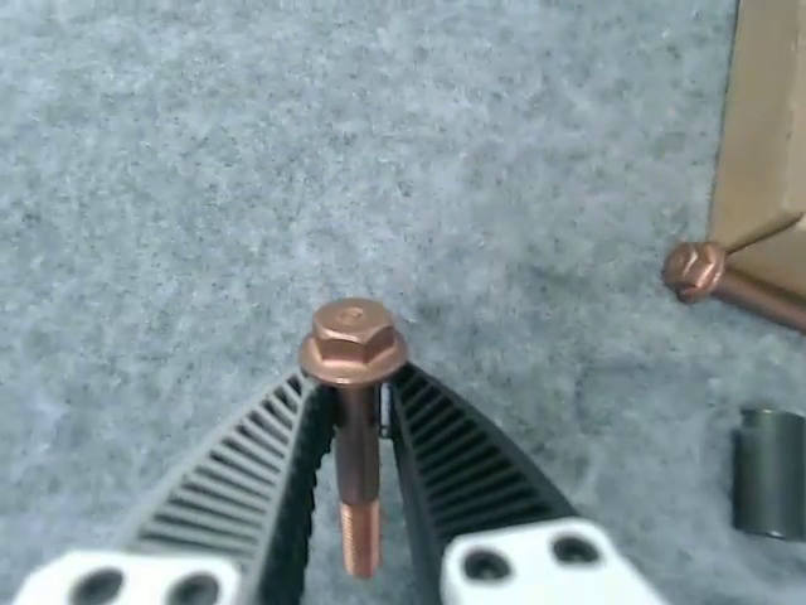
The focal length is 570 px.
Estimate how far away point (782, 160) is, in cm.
15.5
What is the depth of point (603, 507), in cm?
15.8
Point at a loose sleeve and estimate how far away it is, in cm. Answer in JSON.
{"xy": [771, 468], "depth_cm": 15.6}
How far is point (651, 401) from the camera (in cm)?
16.9
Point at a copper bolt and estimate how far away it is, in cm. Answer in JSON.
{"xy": [357, 435], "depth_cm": 11.3}
